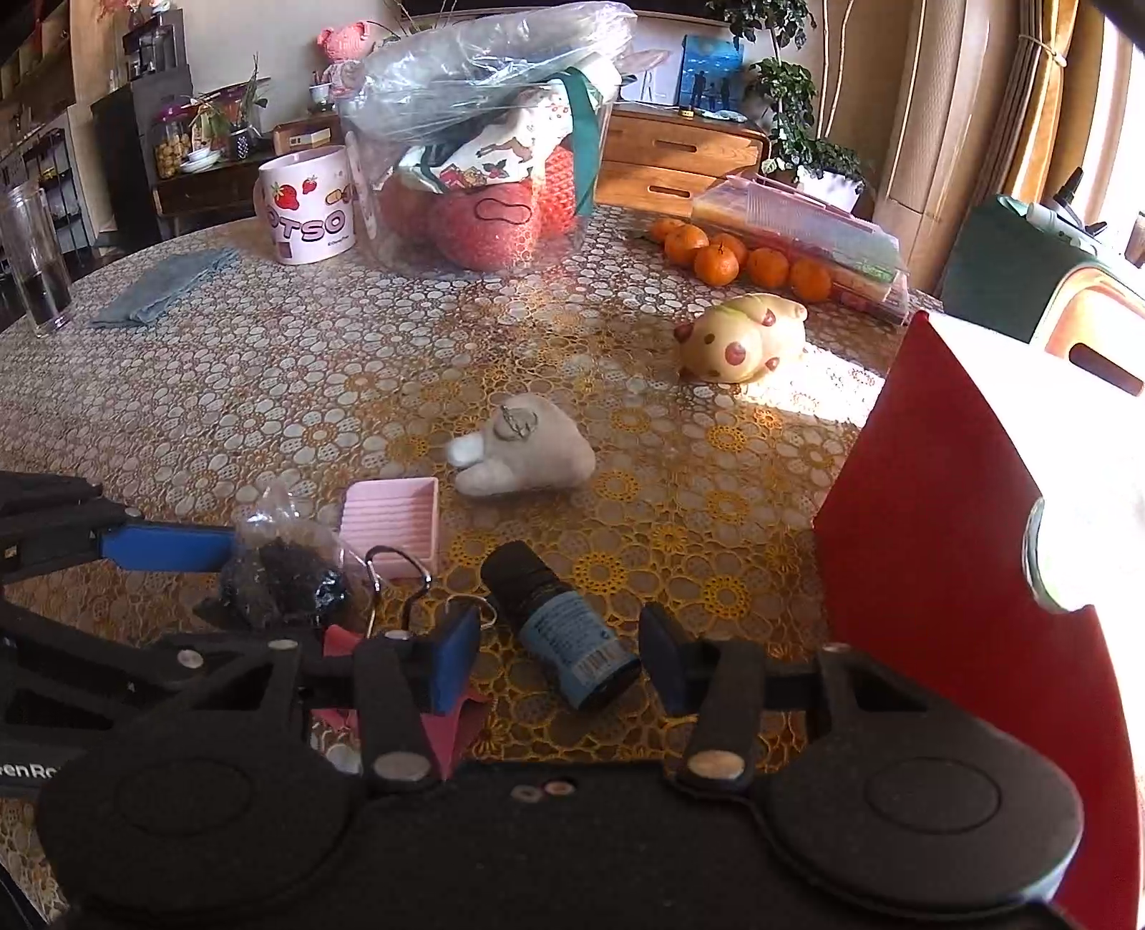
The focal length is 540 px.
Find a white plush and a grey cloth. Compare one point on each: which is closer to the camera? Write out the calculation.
White plush: at (527, 450), depth ~ 20.8 cm
Grey cloth: at (144, 302), depth ~ 35.4 cm
Compare the depths: 20.8 < 35.4
Closer to the camera: white plush
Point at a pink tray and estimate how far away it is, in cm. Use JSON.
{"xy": [395, 511], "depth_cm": 20.8}
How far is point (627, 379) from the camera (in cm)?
28.3
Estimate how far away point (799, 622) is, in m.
0.183
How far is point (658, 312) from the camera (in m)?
0.341
